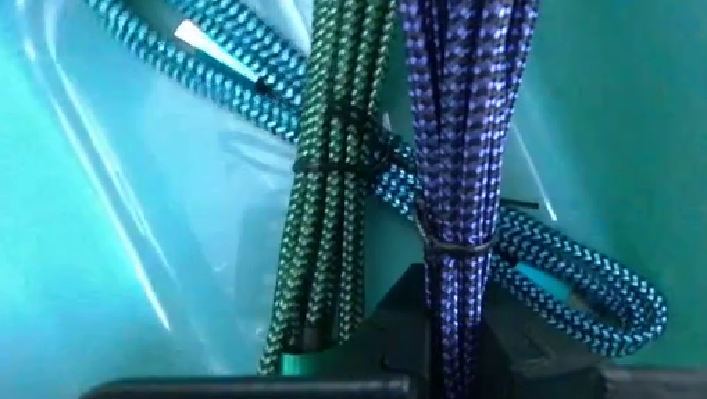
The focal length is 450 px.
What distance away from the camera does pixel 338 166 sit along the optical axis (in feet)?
0.34

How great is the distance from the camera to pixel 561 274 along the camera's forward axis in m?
0.11

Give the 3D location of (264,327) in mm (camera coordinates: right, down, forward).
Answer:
(-22, 33, 117)

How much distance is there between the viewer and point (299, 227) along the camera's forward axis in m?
0.10

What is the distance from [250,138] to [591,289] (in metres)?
0.09

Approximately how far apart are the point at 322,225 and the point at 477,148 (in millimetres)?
46

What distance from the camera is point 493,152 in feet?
0.23

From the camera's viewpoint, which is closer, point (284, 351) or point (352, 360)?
point (352, 360)

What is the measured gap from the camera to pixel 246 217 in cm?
11.5

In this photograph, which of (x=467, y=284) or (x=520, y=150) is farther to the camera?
(x=520, y=150)

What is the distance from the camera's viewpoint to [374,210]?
0.365ft

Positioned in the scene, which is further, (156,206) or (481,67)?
(156,206)

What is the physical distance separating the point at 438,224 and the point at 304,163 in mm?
40

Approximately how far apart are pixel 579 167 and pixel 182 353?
0.365 feet

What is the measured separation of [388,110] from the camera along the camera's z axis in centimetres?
10.8

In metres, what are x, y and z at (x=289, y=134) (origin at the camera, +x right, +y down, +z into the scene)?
(-0.015, -0.015, 0.107)

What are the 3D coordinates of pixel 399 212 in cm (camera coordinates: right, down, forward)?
(1.1, 0.3, 10.8)

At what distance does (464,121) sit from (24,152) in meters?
0.10

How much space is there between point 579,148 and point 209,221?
0.308ft

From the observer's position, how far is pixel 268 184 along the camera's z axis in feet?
0.37

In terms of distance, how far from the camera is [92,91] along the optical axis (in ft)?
0.38
